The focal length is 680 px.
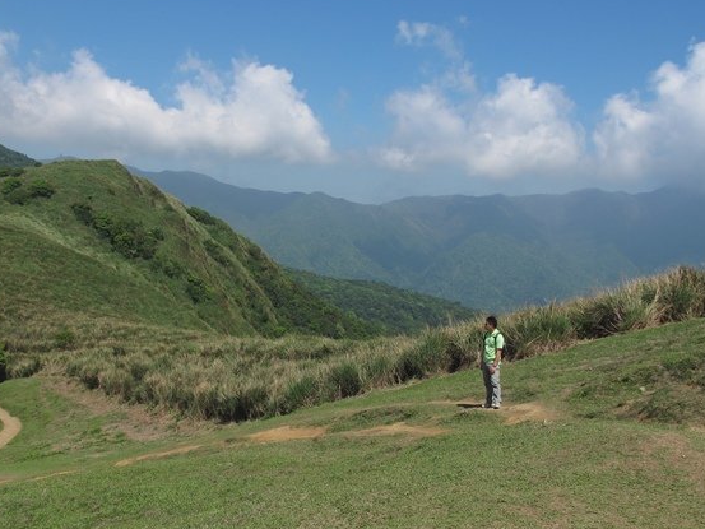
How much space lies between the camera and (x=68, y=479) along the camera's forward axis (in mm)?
12880

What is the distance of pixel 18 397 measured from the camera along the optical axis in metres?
31.5

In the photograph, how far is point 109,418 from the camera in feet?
83.5

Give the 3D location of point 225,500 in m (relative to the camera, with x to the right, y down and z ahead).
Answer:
(-1.71, 3.17, 8.93)

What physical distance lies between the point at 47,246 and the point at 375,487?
212ft

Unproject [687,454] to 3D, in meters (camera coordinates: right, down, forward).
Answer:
(3.82, 2.18, 7.95)

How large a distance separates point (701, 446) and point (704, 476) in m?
0.98

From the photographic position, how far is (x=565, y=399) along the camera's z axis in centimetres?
1312

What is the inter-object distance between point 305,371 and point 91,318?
38572 mm

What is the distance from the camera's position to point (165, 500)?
9494mm

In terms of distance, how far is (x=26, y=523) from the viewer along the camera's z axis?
9.66 meters

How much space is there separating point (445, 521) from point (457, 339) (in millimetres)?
14368

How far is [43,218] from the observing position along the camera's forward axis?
76.1 meters

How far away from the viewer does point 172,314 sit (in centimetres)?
6635

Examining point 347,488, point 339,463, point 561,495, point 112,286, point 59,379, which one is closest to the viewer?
point 561,495

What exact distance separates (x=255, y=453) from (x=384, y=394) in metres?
6.73

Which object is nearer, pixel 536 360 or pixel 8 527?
pixel 8 527

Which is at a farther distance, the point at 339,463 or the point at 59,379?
the point at 59,379

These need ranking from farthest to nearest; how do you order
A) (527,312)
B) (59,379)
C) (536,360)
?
(59,379) > (527,312) > (536,360)

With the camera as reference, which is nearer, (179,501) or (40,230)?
(179,501)

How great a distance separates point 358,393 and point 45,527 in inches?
485

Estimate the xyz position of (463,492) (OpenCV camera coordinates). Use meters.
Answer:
(1.22, 2.53, 7.55)

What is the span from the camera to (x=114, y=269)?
69.2m
